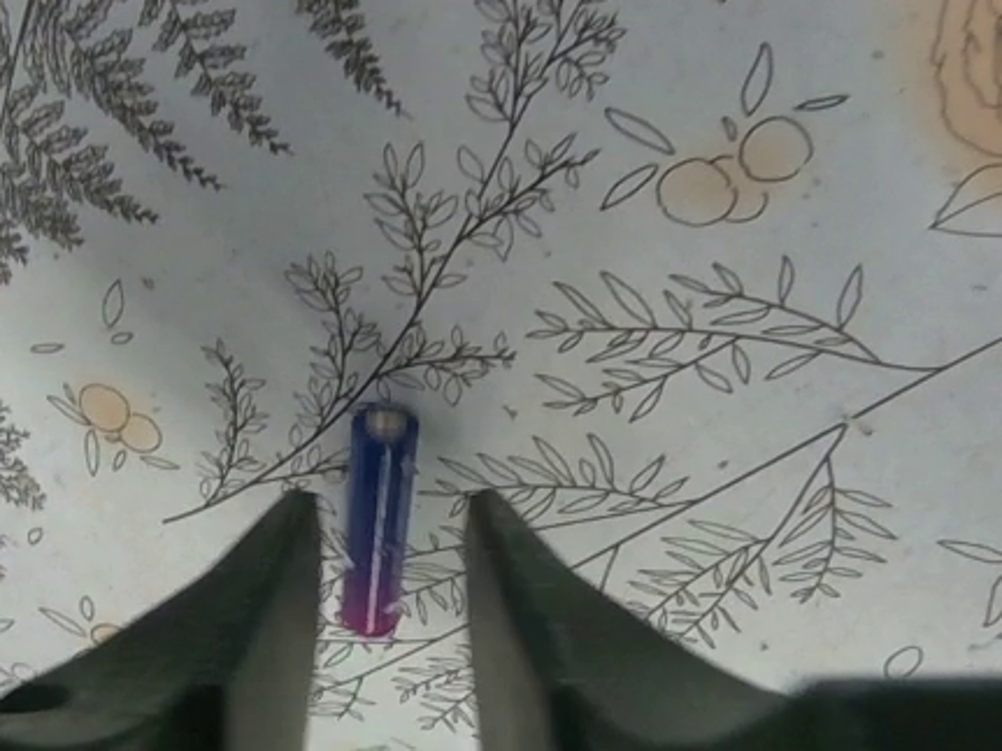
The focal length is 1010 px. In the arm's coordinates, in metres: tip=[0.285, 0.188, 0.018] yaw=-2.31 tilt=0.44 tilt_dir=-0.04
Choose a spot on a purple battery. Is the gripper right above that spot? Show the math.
Purple battery: at (384, 424)
Where the gripper would land: (413, 470)
Gap right in the picture ≈ -0.005 m
Gap up in the picture ≈ 0.007 m
Picture right, in the arm's axes = (cos(yaw), sin(yaw)) = (cos(-2.31), sin(-2.31)) = (-0.674, -0.739)
Picture up, in the arm's axes = (-sin(yaw), cos(yaw)) = (0.739, -0.674)
Move = gap right * picture right + gap up * picture up = -0.005 * (-0.674, -0.739) + 0.007 * (0.739, -0.674) = (0.009, -0.001) m
New position = tip + move = (0.285, 0.188) + (0.009, -0.001) = (0.294, 0.187) m
Distance to move = sqrt(0.009^2 + (-0.001)^2) = 0.009 m
Lined up (within 0.02 m)? 0.009 < 0.02, so yes
